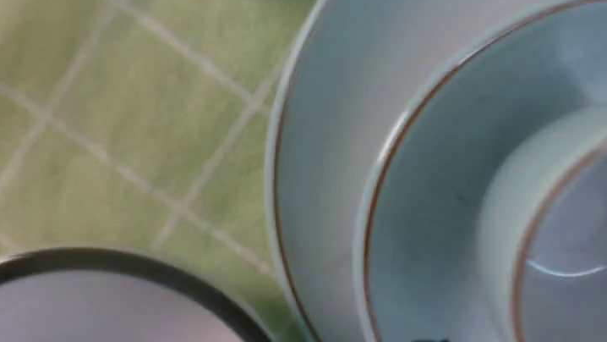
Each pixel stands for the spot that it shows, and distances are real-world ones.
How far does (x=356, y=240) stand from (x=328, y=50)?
5.3 centimetres

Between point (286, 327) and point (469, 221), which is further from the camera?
point (286, 327)

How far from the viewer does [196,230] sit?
0.224m

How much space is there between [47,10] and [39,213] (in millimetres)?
57

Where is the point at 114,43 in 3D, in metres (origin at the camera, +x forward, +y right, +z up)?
(0.213, -0.051, 0.034)

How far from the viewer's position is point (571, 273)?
216mm

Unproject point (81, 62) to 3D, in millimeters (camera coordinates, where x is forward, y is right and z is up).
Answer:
(214, -60, 30)

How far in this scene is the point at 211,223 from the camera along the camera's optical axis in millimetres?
223

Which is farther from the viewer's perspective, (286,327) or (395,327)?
(286,327)

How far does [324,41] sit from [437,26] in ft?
0.100

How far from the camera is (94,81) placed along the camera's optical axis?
0.707ft

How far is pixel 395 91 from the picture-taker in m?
0.205

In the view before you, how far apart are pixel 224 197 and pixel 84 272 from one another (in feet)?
0.181

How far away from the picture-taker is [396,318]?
0.684 ft

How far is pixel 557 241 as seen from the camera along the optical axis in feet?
0.710

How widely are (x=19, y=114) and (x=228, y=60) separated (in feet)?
0.199

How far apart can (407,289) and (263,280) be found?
44 millimetres

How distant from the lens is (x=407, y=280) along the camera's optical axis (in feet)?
0.681

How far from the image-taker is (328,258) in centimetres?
21.4

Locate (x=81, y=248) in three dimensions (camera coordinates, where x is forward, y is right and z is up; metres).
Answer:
(0.176, -0.050, -0.018)
